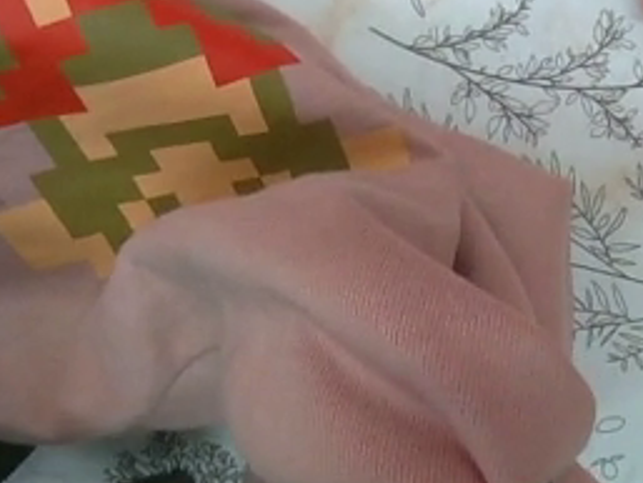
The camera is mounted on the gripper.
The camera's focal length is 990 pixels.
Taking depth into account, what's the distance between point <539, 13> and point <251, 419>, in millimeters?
166
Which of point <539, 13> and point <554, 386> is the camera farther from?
point <539, 13>
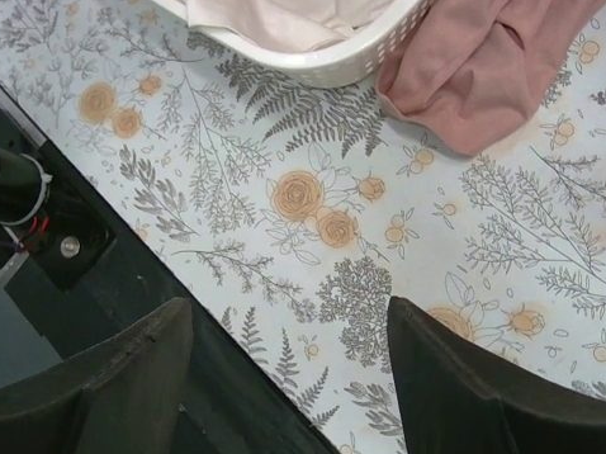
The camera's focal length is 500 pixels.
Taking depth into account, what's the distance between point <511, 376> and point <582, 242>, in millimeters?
282
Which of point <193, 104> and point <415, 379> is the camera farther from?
point <193, 104>
